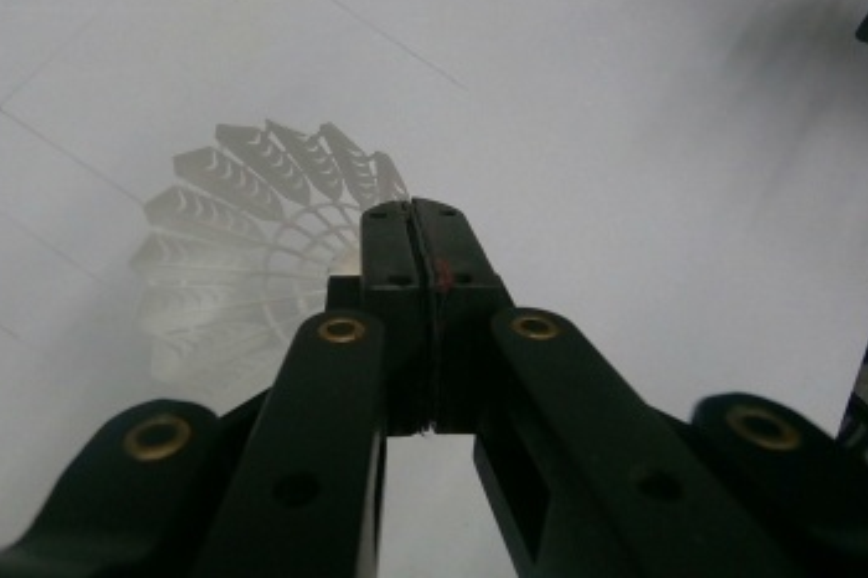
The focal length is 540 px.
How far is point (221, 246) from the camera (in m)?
0.195
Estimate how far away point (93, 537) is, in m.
0.049
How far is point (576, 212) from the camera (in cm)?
22.6
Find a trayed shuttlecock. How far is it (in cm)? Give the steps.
Pixel: (234, 313)
Edges: (161, 377), (323, 125)
Size in pixels = sqrt((323 - 161)**2 + (377 - 125)**2) = 300 px
Real size ~ 11.3 cm
Depth = focal length * real size / size in pixels = 540 * 11.3 / 300 = 20.3 cm
